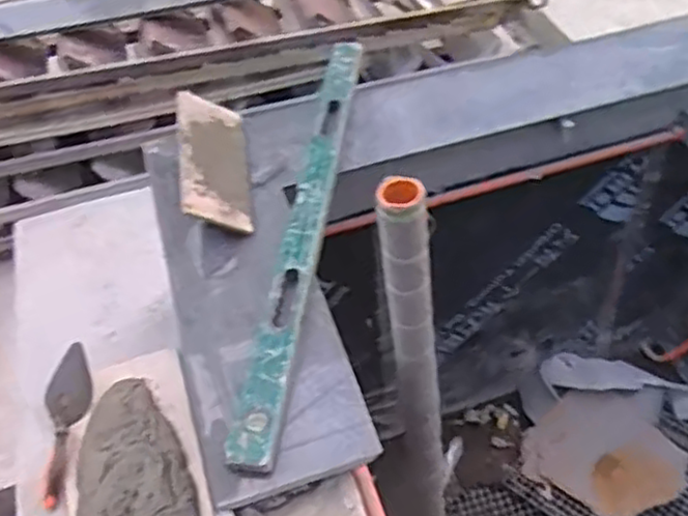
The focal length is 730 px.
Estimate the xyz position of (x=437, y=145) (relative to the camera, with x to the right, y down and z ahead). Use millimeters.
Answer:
(185, -222, 1425)

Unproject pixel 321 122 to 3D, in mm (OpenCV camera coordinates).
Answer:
(-45, -273, 1472)

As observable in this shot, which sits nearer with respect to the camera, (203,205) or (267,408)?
(267,408)

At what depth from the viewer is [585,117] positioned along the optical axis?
4.903 feet

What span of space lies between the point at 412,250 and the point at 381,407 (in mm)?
1155

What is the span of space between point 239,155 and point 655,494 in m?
1.522

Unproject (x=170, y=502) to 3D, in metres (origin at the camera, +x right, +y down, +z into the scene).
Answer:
(-0.323, 0.455, 1.374)

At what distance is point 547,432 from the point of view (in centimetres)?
217.6

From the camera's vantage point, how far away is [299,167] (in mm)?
1381

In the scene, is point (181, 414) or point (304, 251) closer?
point (304, 251)

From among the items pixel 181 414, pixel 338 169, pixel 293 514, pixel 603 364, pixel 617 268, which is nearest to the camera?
pixel 293 514

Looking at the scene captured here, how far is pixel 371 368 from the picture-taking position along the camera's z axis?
6.576 ft

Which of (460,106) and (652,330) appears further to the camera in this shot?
(652,330)

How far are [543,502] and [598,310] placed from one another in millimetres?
582

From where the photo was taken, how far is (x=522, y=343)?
7.009 ft

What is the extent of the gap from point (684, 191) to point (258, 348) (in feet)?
4.285

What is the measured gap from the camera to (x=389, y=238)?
3.287ft

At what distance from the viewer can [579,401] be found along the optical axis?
2.209 m

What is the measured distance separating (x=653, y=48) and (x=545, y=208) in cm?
42.8

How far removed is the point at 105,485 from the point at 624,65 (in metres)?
1.360

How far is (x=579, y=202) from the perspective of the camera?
5.752ft

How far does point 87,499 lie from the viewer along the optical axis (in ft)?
4.543

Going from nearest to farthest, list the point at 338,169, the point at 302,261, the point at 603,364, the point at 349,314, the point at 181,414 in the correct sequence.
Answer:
the point at 302,261 < the point at 338,169 < the point at 181,414 < the point at 349,314 < the point at 603,364
